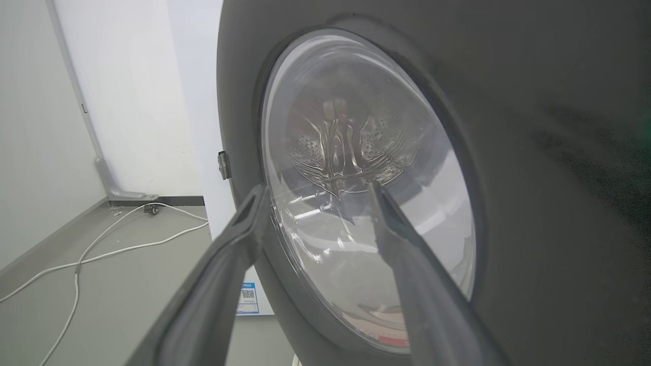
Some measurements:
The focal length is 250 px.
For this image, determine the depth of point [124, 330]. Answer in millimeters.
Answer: 626 mm
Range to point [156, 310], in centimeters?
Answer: 66.7 cm
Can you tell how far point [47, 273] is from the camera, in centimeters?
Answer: 78.3 cm
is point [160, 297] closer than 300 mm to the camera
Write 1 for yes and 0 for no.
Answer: 0
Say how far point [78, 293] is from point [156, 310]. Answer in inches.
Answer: 11.8 in
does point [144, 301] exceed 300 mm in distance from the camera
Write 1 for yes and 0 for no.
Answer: 1
